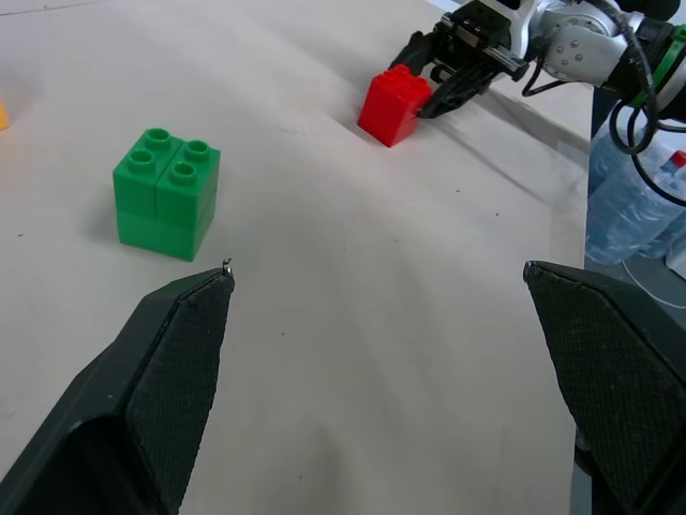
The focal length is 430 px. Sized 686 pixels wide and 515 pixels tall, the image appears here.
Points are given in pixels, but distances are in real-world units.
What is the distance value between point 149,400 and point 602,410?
0.074 metres

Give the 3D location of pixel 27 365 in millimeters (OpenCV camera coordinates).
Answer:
(-104, 36, 137)

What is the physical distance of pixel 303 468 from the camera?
141 millimetres

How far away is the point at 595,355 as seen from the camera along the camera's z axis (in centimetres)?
7.4

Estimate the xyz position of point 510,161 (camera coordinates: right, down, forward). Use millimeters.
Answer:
(134, -77, 341)

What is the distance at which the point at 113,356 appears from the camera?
0.063m

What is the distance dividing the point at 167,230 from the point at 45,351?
6.0 cm

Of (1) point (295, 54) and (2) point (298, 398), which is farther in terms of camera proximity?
(1) point (295, 54)

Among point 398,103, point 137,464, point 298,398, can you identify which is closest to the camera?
point 137,464

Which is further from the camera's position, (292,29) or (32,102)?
(292,29)

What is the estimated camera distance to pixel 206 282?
88mm

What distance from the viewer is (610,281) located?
0.080 metres

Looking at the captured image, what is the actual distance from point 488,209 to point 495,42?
13.3 centimetres

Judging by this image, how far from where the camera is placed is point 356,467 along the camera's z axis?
0.147 m

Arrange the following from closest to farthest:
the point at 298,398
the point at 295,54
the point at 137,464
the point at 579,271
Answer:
the point at 137,464 < the point at 579,271 < the point at 298,398 < the point at 295,54

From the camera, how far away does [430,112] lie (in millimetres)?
305

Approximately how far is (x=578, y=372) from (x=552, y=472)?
0.116 m

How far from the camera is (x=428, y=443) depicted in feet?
0.526

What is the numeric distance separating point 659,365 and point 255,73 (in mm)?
321

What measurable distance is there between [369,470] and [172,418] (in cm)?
10.1

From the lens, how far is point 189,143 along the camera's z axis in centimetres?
17.1

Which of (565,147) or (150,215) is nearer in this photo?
(150,215)

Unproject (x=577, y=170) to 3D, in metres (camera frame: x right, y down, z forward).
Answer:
(0.205, -0.076, 0.369)
